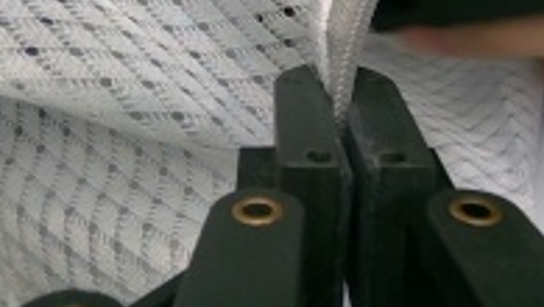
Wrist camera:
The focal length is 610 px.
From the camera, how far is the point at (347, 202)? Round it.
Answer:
Estimated at 3 inches.
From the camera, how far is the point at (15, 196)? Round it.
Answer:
Estimated at 5 inches.
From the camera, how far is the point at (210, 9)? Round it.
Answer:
Estimated at 5 inches.
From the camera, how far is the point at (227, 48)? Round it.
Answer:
Estimated at 5 inches.
